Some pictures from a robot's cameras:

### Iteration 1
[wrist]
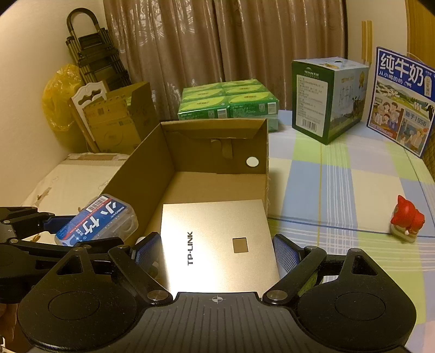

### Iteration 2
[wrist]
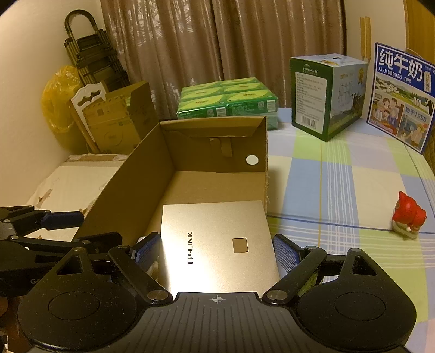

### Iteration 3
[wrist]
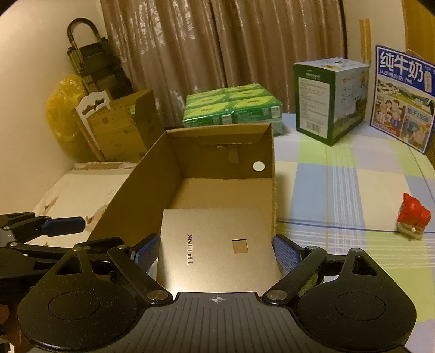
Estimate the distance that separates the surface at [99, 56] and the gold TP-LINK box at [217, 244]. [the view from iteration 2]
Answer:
The distance is about 193.7 centimetres.
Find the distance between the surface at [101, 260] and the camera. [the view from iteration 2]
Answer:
That's 7.9 centimetres.
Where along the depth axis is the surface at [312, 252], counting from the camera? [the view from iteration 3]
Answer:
Estimated at 8.6 centimetres.
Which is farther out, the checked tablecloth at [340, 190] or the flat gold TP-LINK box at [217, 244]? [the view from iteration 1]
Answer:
The checked tablecloth is deeper.
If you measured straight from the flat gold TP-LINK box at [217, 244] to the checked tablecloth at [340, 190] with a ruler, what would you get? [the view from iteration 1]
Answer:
Around 33.6 centimetres.
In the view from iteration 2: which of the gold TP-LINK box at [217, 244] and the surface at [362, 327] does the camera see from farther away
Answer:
That's the gold TP-LINK box at [217, 244].
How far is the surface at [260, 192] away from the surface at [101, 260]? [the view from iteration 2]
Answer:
They're about 32.9 centimetres apart.
